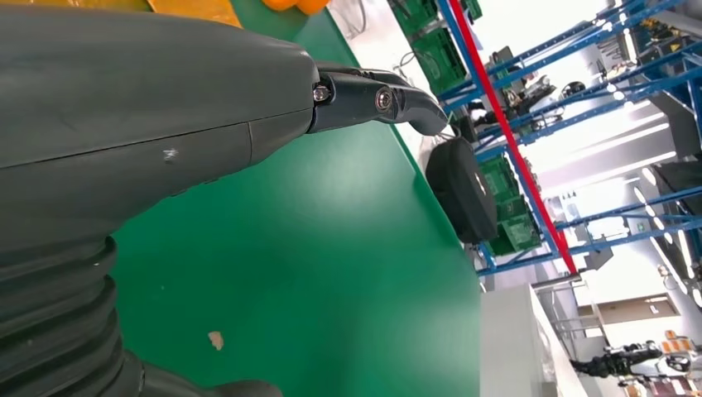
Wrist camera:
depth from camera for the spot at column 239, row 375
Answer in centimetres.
32.3 cm
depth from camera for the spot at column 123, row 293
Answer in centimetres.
27.3 cm
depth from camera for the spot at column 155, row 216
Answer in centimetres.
31.5 cm
